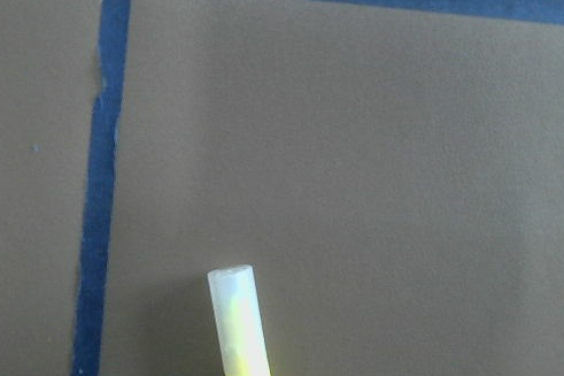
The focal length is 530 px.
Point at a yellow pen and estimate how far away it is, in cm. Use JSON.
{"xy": [231, 283], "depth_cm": 18.0}
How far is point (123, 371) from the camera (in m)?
0.190
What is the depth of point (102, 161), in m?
0.187
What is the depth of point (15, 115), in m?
0.186
